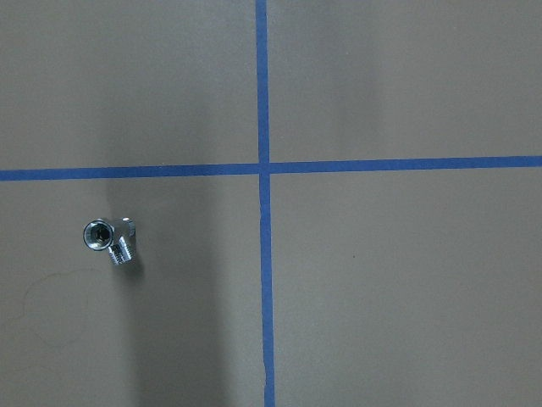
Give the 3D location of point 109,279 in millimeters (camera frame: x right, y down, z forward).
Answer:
(-151, 72, 365)

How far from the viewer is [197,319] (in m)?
0.367

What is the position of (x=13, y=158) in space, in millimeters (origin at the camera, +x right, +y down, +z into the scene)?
(-238, -41, 361)

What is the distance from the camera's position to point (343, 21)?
357 mm

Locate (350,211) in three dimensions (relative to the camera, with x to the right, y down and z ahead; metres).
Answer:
(0.073, 0.009, 0.363)

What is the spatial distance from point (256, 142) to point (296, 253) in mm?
109

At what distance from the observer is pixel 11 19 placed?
14.03 inches

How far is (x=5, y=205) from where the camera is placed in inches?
14.27

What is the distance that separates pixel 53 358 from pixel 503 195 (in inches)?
17.67

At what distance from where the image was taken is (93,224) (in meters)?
0.307

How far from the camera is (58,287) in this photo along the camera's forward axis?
36.5 cm

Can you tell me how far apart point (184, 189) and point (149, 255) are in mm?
70

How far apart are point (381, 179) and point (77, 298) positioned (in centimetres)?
30.5

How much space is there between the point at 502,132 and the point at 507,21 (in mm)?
102

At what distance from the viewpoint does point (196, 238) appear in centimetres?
36.4

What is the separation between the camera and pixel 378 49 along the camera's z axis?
358 mm

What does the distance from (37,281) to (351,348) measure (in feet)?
0.989

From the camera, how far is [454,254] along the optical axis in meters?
0.365
